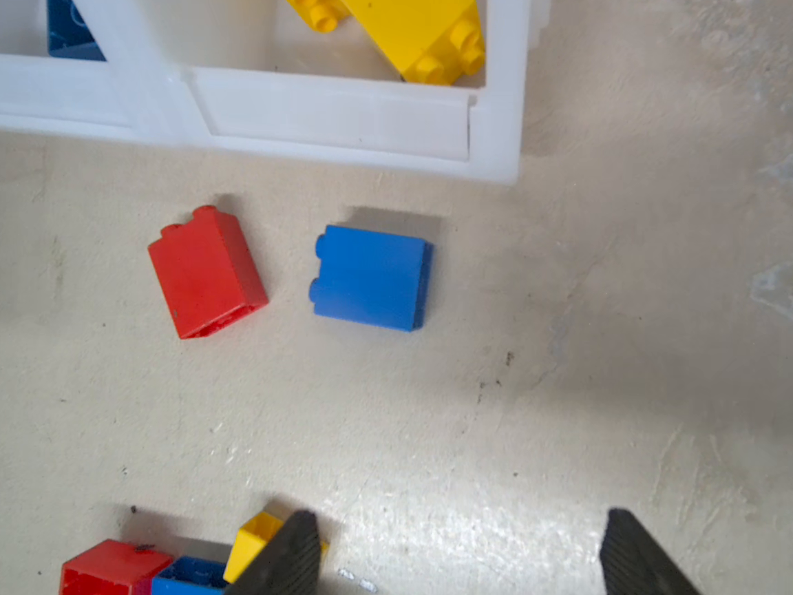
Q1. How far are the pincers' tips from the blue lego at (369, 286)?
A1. 9 cm

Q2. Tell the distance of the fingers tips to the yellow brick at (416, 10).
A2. 14 cm

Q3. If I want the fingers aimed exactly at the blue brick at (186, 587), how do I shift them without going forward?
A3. left 10 cm, down 9 cm

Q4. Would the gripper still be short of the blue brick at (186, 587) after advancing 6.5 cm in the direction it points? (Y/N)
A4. N

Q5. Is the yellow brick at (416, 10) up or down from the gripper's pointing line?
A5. up

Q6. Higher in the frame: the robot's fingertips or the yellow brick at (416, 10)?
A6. the yellow brick at (416, 10)

